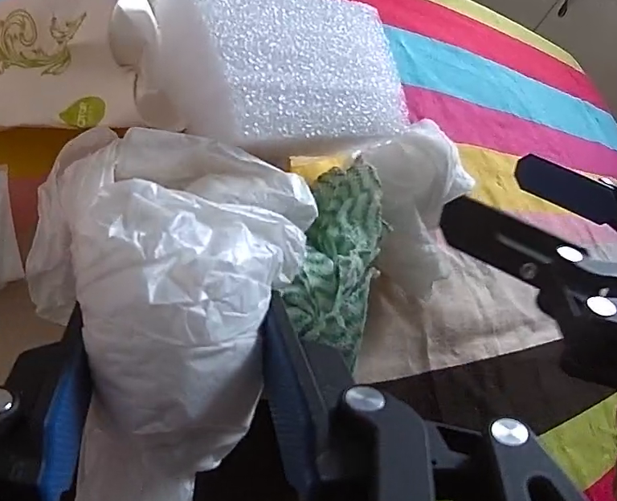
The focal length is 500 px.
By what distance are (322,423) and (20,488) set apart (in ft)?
0.162

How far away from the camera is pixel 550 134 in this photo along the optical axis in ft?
1.262

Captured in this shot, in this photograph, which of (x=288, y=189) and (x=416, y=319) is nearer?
(x=288, y=189)

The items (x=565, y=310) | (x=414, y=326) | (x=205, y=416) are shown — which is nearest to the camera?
(x=205, y=416)

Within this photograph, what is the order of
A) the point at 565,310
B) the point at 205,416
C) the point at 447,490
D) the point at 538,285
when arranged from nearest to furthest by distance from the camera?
the point at 447,490 < the point at 205,416 < the point at 565,310 < the point at 538,285

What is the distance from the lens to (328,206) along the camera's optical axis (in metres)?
0.164

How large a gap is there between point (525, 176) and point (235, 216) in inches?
6.92

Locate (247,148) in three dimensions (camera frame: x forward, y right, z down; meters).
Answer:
(0.130, -0.016, -0.027)

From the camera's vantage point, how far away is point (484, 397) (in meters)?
0.211

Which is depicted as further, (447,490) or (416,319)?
(416,319)

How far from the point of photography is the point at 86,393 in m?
0.091

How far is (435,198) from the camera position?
190mm

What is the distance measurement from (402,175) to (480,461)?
0.128 meters

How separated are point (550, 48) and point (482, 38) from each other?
19.0cm

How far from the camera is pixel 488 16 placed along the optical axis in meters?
0.464

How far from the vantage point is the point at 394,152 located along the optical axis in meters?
0.189

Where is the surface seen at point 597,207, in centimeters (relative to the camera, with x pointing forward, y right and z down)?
(21.0, 14.2, -1.5)

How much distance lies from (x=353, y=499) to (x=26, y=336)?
0.365ft

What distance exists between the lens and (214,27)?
0.394ft

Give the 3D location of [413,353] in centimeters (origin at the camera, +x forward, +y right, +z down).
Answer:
(20.1, 4.5, 4.3)

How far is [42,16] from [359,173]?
0.119m

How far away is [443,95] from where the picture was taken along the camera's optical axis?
317mm

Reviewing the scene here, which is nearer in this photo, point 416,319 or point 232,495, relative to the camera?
point 232,495
